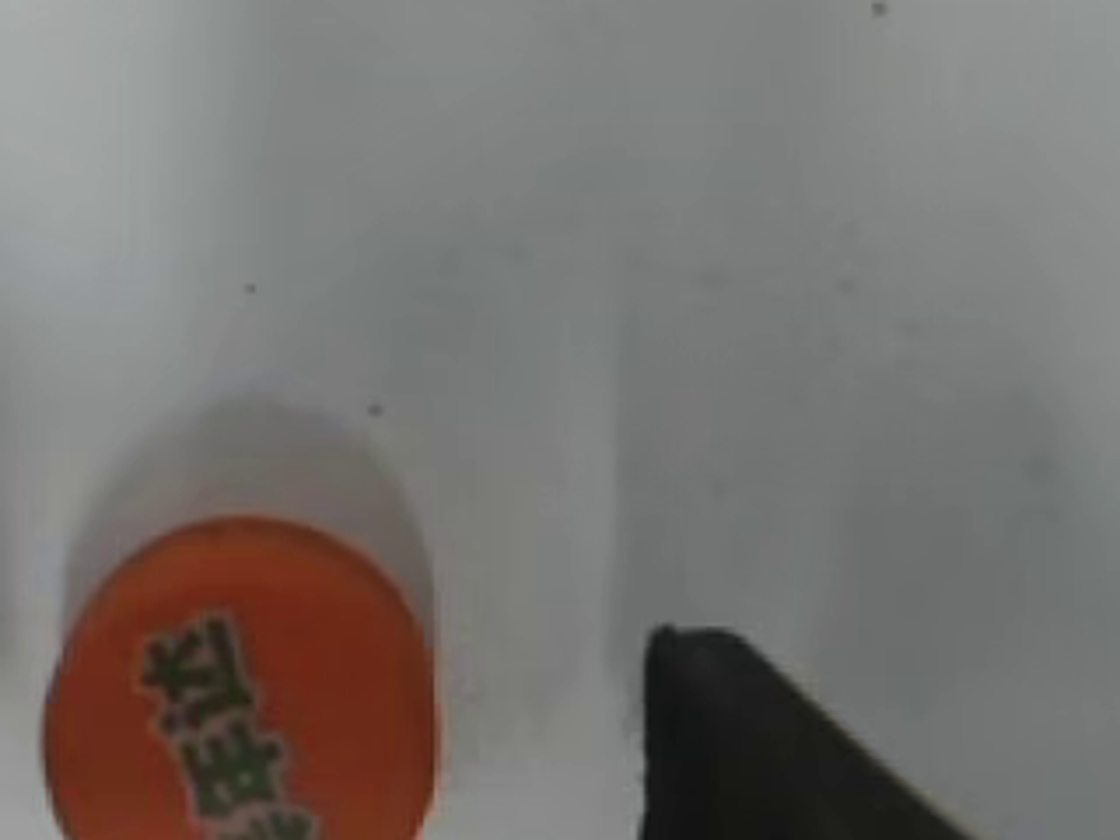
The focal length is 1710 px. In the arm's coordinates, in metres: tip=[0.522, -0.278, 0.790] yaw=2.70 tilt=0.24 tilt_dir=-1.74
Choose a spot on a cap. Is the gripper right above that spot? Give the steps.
Cap: pixel (236, 729)
Spot straight below the gripper: (303, 775)
Offset right in the image ≈ -0.004 m
Offset up in the image ≈ 0.006 m
Image right, in the arm's axes = (cos(yaw), sin(yaw)) = (cos(2.70), sin(2.70)) = (-0.904, 0.427)
Image up, in the arm's axes = (-sin(yaw), cos(yaw)) = (-0.427, -0.904)
Move = offset right × image right + offset up × image up = -0.004 × (-0.904, 0.427) + 0.006 × (-0.427, -0.904) = (0.001, -0.007) m
Target = tip + move = (0.522, -0.278) + (0.001, -0.007) = (0.523, -0.285) m
Length of the move = √(0.001² + (-0.007)²) = 0.007 m
Lined up (within 0.02 m)? 0.007 < 0.02, so yes
